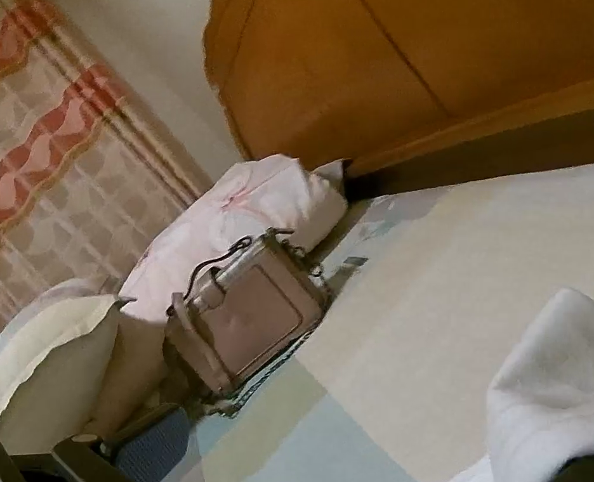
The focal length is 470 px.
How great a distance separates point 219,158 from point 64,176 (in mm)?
846

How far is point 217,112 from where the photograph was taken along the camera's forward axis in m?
2.367

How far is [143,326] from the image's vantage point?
721 millimetres

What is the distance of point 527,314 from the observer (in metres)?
0.296

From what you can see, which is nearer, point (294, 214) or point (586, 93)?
point (586, 93)

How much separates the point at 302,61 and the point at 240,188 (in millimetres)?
253

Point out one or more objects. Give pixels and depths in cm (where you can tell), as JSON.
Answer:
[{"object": "patterned bedsheet", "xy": [422, 278], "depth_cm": 46.3}, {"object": "white sleeve", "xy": [580, 374]}]

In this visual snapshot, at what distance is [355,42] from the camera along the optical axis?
605mm

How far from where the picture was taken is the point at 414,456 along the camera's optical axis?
10.68 inches

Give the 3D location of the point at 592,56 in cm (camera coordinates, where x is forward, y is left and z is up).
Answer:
(30.6, -23.2, 15.9)

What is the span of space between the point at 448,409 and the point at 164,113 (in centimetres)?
242.0

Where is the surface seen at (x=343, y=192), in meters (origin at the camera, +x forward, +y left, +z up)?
(0.887, -0.087, 0.093)

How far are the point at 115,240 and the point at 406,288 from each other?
2121mm

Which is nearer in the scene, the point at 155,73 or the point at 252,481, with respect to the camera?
the point at 252,481

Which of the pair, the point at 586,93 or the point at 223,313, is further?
the point at 223,313

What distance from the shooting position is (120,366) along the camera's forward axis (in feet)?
2.272

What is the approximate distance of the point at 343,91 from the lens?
73.2 cm

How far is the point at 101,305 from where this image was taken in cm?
59.8
